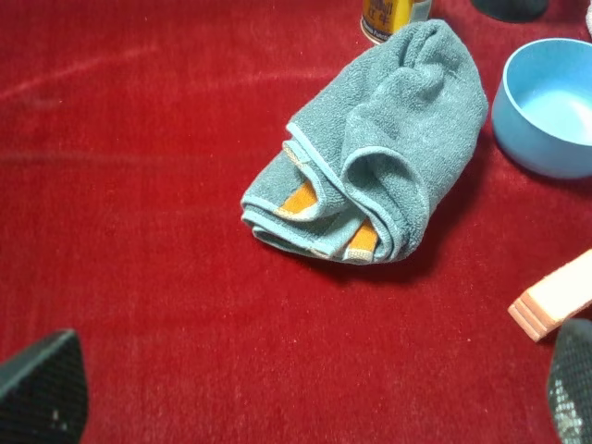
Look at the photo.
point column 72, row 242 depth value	404 mm.
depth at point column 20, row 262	394 mm.
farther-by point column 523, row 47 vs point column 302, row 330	76 mm.
